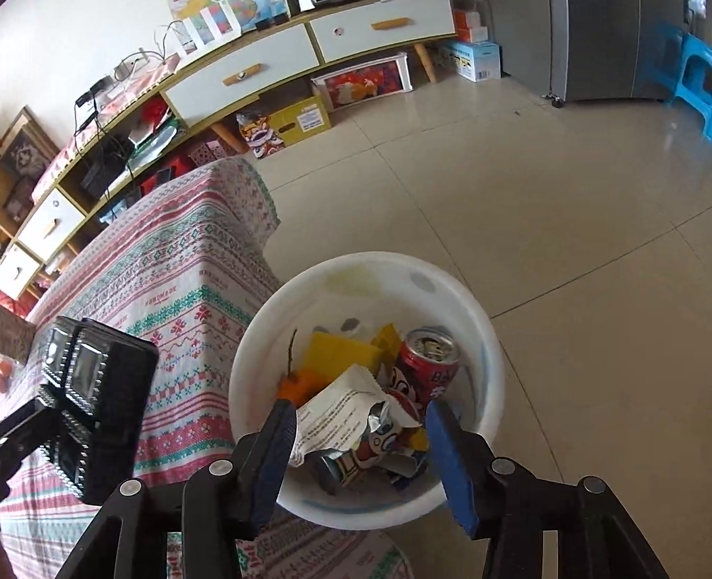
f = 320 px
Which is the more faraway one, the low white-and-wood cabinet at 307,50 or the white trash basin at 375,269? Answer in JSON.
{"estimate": "low white-and-wood cabinet"}
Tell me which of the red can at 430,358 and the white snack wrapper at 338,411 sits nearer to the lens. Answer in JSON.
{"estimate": "white snack wrapper"}
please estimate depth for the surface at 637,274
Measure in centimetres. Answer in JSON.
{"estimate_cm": 46.1}
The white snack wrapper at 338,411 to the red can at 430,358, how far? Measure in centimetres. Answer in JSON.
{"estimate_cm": 8.2}
